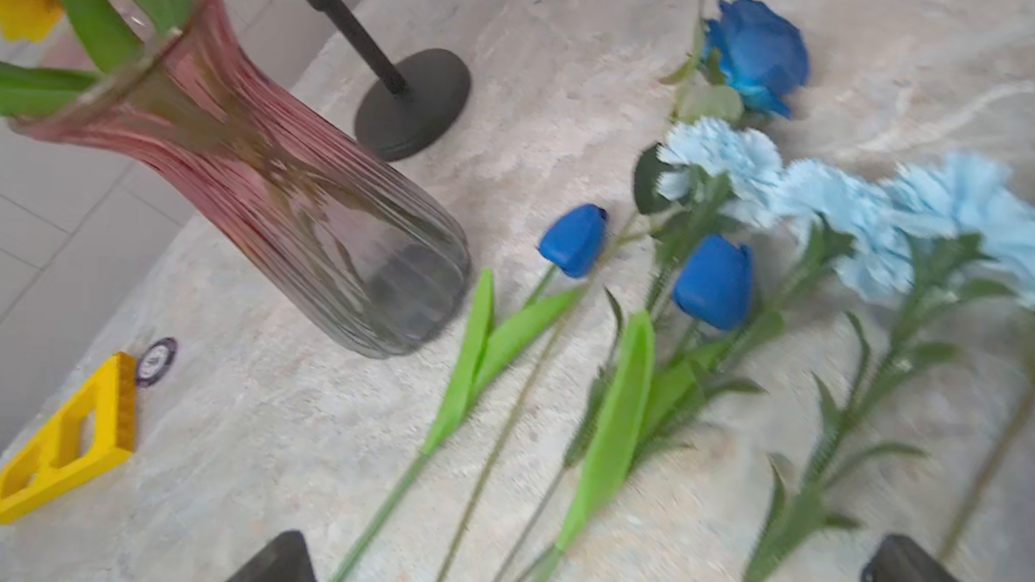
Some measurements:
gripper aperture needed for the bloom near [763, 62]? Round it. Reply in plain English.

It's about 6 centimeters across.

Which is farther from the spot the photo was taken from, the small black stand near [413, 106] or the green leaf near [611, 452]? Reply in plain English.

The small black stand, it's more distant.

Estimate how far the green leaf near [611, 452] lies from the bloom near [763, 62] in the physical scene. Round it. Reply in plain English.

Looks like 21 centimeters.

